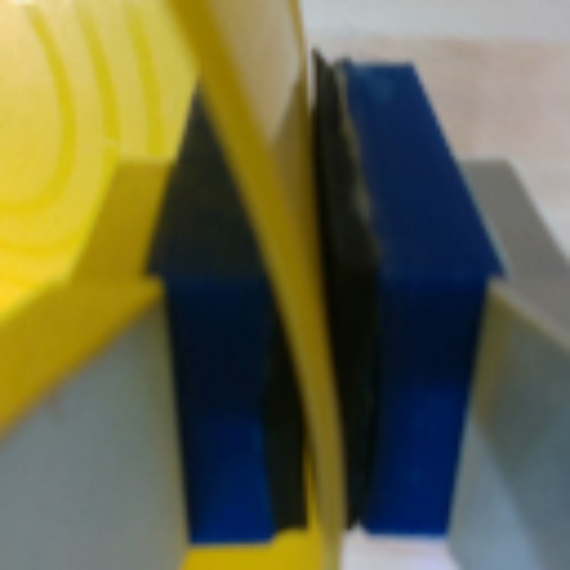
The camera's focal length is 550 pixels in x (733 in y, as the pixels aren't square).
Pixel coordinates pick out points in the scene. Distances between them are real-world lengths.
What is the Euclidean distance between point (500, 100) and point (465, 64)? -> 0.020m
What's the distance to point (465, 64) from the camera position? -> 0.223m
how about point (500, 51), is it farther than 0.1m from the camera -> yes
How far from the camera would you say point (518, 95) is? -> 0.227m
How much distance separates the camera from point (500, 100)? -> 0.228m
At what distance from the camera does point (483, 42) appear? -> 0.220m
In this picture, how far from the camera is point (451, 69)? -> 0.224m
